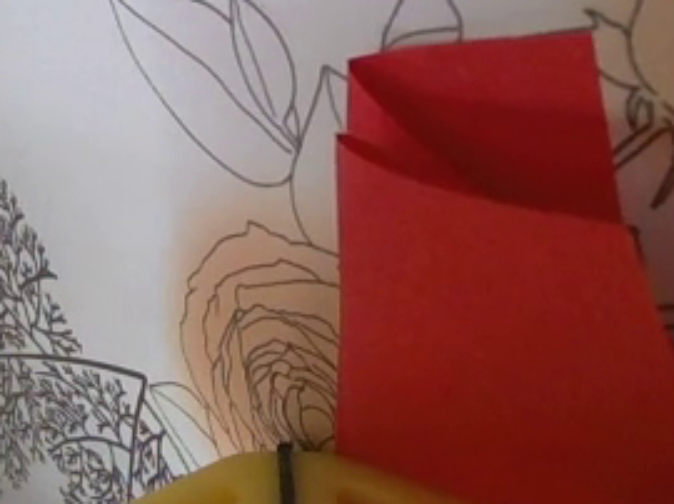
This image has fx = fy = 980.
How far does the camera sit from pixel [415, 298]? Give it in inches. 3 in.
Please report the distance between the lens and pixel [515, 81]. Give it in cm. 6 cm.
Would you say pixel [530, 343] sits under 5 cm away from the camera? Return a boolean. False
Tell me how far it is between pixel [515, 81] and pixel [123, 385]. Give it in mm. 71 mm.
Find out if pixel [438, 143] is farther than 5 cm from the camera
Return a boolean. True
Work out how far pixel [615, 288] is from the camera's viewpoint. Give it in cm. 6 cm.
